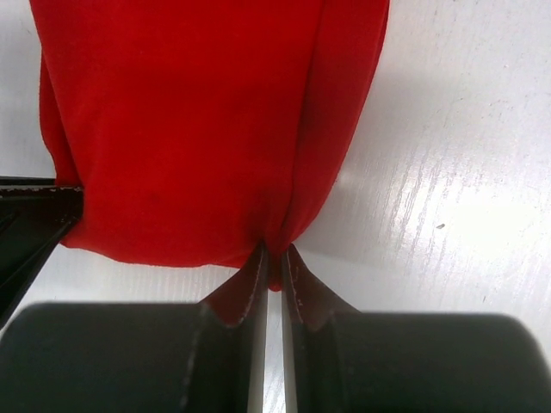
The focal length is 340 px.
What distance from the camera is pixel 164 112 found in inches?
5.95

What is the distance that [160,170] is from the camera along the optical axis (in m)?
0.154

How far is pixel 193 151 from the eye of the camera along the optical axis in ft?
0.492

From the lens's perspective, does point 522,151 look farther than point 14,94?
No

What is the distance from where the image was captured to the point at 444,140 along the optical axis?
13.9 centimetres

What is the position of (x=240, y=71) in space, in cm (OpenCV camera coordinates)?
(-1.5, -5.9, 14.2)

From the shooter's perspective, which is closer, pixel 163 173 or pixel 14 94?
pixel 163 173

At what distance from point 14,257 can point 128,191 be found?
5.3 centimetres

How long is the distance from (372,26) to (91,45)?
125mm

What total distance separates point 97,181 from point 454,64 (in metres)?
0.166

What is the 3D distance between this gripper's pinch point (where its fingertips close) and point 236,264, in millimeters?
21

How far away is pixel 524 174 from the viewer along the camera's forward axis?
13.4cm

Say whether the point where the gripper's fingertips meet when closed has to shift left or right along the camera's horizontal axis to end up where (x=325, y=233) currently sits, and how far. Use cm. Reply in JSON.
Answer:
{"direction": "right", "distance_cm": 2.4}

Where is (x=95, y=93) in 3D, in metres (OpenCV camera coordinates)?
(-0.084, -0.055, 0.156)

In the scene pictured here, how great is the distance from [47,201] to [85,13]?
8.8 cm

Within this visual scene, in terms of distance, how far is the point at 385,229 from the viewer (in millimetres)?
149

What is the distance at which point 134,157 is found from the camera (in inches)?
6.14

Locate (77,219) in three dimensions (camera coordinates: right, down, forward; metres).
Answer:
(-0.099, 0.004, 0.166)

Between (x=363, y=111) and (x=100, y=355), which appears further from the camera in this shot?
(x=363, y=111)

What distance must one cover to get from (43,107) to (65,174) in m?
0.034

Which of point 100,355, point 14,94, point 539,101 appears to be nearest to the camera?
point 100,355

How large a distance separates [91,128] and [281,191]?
0.096 meters

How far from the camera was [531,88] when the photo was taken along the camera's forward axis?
5.11 inches

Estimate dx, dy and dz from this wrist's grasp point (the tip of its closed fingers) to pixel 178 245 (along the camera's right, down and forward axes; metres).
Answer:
(-0.045, -0.001, 0.008)

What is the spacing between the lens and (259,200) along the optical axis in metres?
0.146

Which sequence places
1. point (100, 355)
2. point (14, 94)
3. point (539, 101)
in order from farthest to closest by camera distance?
point (14, 94)
point (539, 101)
point (100, 355)

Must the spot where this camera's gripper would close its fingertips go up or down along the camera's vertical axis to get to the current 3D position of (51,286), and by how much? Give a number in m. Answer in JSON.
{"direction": "down", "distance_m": 0.027}
